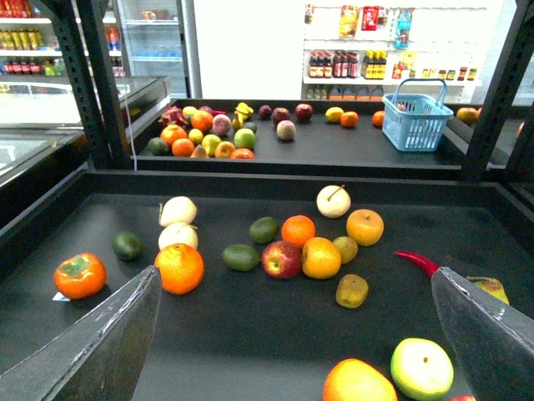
Between the pear at (492, 286) and the red chilli at (418, 259), which is nearer the lens? The pear
Would a 2 inches slot accommodate the apple at (280, 256) widthwise? No
What's the distance between the pear at (492, 286) and the red chilli at (418, 259)? I need it in inches. Round it. Roughly 7 inches
